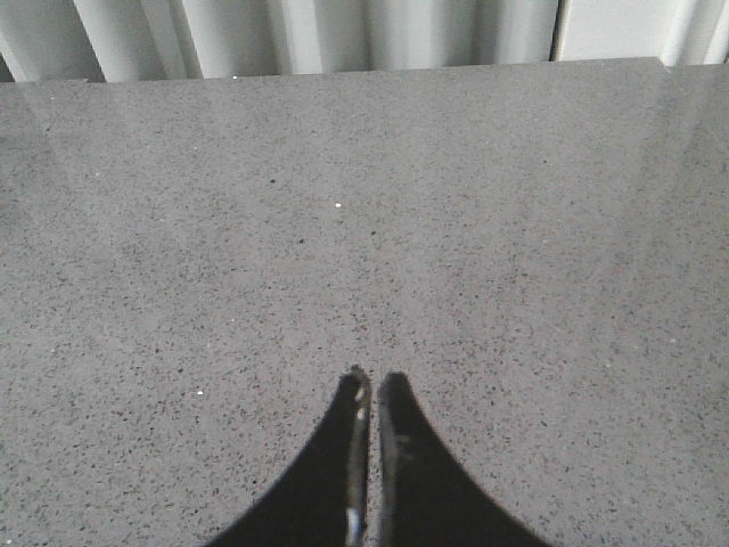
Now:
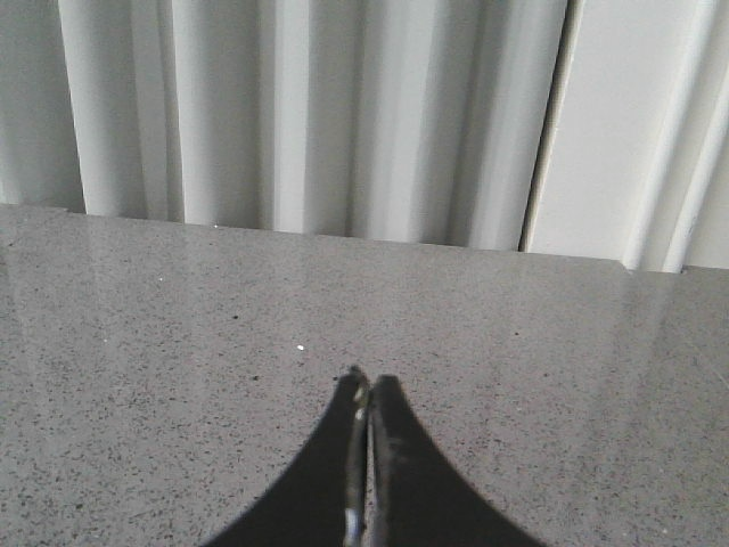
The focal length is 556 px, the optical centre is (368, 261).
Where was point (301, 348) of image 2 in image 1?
[338, 205]
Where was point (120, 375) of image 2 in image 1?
[184, 252]
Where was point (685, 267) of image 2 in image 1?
[727, 55]
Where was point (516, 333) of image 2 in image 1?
[544, 160]
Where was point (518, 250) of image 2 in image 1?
[550, 59]
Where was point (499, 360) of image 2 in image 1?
[527, 193]
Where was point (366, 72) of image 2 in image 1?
out of view
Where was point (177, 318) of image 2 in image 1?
[220, 189]
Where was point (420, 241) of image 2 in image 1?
[445, 63]
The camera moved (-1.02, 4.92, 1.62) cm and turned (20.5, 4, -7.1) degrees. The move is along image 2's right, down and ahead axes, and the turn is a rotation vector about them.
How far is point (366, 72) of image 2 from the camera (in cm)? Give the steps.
Match in image 1: out of view, so can't triangulate
Depth ≈ 63.0 cm
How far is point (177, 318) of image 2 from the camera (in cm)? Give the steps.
Match in image 1: (220, 189)
Lens distortion: small
Corrected for the turn = (220, 189) rotated by (-20.5, -4, 7.1) degrees = (173, 370)
Disparity in y = 370 − 318 = 52 px
Pixels from centre = 370 − 261 = 109 px
Depth = (focal length × move down − pixels from centre × move ahead) ÷ disparity = (556 × 4.92 − 109 × 1.62) ÷ 52 = (2735.52 − 176.58) ÷ 52 = 2558.94 ÷ 52 = 49.2 cm
